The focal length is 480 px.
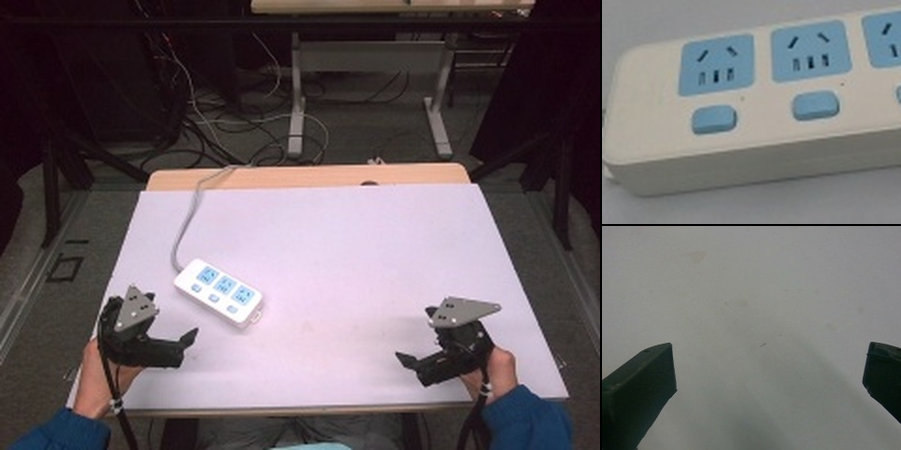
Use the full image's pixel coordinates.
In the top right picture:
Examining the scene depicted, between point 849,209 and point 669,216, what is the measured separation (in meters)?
0.08

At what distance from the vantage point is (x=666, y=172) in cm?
20.1

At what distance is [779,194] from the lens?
0.672ft

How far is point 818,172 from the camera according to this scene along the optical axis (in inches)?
7.93

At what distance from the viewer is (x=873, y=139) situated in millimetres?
184

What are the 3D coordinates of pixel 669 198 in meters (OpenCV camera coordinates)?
(-0.037, 0.039, 0.216)

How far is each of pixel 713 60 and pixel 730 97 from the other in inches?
1.00

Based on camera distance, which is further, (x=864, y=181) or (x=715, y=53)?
(x=715, y=53)

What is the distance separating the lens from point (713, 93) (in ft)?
0.69

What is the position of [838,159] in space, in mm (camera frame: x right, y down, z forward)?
(36, 20, 194)

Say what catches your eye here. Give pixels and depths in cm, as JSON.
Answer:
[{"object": "power strip", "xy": [803, 93], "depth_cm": 19.6}]

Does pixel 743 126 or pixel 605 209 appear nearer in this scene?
pixel 743 126

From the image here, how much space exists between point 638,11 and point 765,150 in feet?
0.52

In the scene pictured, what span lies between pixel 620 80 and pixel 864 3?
139 millimetres

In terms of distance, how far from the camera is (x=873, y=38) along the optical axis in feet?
0.69

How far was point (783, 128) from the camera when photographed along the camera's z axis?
0.19 m

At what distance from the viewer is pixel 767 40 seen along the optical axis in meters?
0.22

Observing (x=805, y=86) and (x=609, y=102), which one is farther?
(x=609, y=102)
